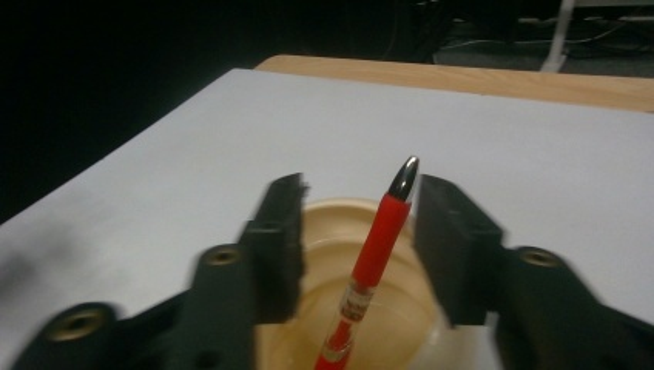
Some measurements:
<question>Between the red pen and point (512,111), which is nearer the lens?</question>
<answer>Should be the red pen.</answer>
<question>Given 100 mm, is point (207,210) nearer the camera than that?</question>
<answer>No.</answer>
